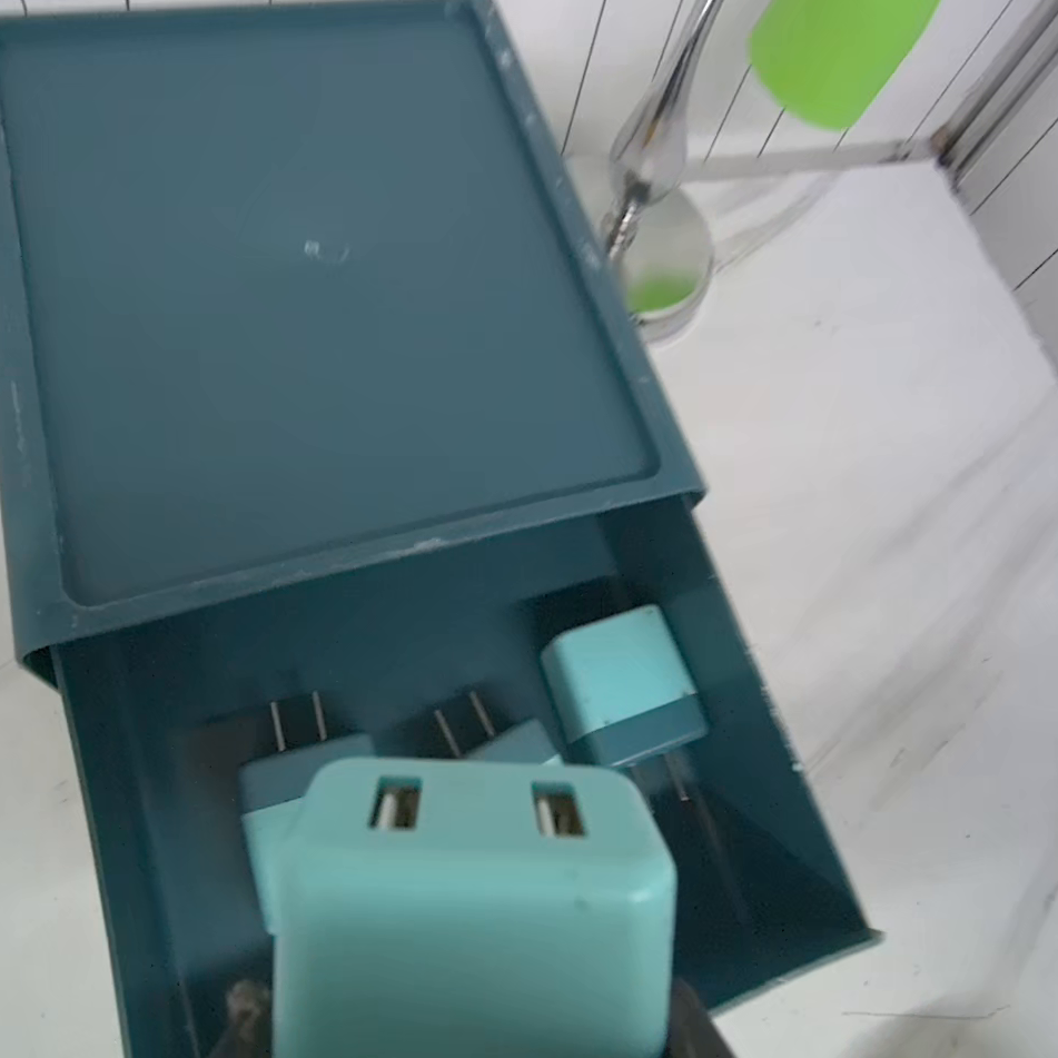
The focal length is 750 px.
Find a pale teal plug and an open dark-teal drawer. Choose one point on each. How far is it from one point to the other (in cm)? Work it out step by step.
Pale teal plug: pixel (473, 940), depth ≈ 7.0 cm
Open dark-teal drawer: pixel (773, 775), depth ≈ 22.5 cm
Difference across the image ≈ 9.8 cm
Depth difference = 22.5 - 7.0 = 15.5 cm
Total distance = sqrt(difference across the image^2 + depth difference^2) = sqrt(9.8^2 + 15.5^2) = 18.3 cm
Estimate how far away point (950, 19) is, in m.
0.556
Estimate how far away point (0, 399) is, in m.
0.193
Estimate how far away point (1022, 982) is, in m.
0.409
